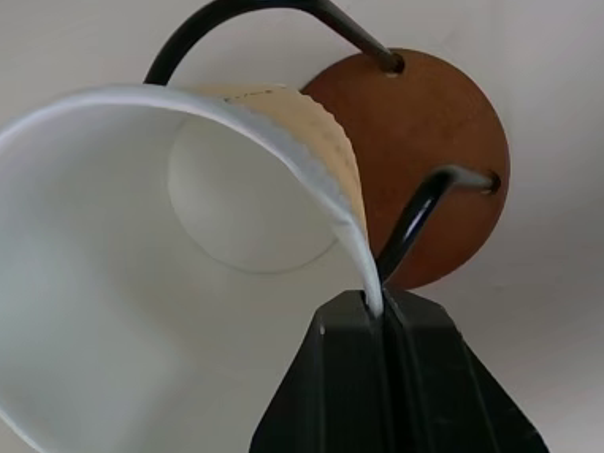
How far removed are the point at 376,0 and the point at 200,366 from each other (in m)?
0.18

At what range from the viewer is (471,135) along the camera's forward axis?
0.819ft

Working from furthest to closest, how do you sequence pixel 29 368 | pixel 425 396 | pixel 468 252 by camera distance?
pixel 468 252, pixel 29 368, pixel 425 396

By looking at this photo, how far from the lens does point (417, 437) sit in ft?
0.20

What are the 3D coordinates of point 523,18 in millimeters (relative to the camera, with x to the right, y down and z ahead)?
(86, -80, 244)

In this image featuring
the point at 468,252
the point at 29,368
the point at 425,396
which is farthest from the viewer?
the point at 468,252

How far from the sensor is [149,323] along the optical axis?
0.460 feet

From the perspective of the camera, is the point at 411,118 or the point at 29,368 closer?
the point at 29,368

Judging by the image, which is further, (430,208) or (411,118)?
(411,118)

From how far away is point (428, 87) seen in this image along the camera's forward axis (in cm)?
25.3

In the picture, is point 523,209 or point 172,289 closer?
point 172,289

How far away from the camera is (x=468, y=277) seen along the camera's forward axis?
262 mm

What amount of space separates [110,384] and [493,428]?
7.8 centimetres

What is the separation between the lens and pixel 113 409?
0.371ft

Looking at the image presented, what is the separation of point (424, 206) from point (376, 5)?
0.496ft

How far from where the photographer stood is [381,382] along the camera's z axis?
0.07m

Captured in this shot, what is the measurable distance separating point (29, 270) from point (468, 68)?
197 mm

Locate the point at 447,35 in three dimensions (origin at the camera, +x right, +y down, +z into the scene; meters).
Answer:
(0.058, -0.076, 0.255)

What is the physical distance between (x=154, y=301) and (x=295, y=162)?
3.00 inches

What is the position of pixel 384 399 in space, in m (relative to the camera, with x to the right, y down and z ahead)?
(0.009, 0.019, 0.069)

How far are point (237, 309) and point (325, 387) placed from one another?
0.321 feet

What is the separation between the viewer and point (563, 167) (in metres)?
0.24

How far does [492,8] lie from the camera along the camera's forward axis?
9.77 inches
